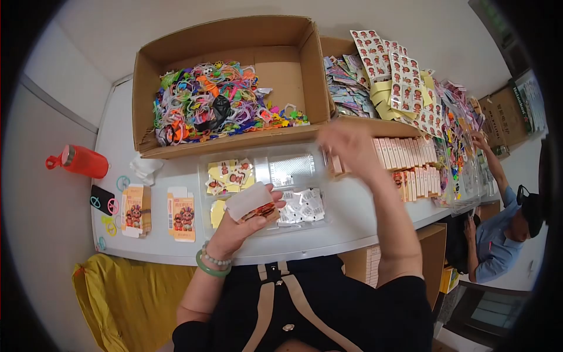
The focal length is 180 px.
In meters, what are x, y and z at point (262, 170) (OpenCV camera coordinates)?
(-0.035, -0.021, 0.427)

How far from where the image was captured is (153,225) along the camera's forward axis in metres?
0.41

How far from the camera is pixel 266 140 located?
13.76 inches

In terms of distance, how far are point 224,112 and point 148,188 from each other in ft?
1.02

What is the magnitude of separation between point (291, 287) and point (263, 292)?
5.2 cm

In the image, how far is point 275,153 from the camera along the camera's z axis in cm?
47.6

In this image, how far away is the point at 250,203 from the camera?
0.861 ft

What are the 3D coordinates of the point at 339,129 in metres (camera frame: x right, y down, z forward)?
(0.091, -0.073, 0.248)

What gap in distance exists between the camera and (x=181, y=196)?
0.44m

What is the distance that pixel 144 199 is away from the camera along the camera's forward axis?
0.39 meters

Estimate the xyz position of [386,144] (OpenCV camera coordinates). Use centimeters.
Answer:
(31.2, -10.0, 44.0)

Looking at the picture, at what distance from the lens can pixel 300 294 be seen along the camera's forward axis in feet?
0.86

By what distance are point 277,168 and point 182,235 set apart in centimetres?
31.4

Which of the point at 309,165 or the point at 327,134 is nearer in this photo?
the point at 327,134

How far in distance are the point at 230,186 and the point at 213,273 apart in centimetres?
21.2

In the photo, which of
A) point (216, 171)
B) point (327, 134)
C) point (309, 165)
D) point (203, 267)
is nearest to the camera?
point (327, 134)

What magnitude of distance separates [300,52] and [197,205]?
1.676ft

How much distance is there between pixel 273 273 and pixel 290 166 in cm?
27.4

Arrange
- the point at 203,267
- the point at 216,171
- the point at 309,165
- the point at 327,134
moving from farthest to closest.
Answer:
the point at 309,165
the point at 216,171
the point at 203,267
the point at 327,134

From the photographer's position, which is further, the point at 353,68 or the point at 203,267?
the point at 353,68

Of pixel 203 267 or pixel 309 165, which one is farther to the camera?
pixel 309 165

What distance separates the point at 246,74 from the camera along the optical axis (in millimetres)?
427

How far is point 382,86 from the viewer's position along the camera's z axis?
0.39 meters
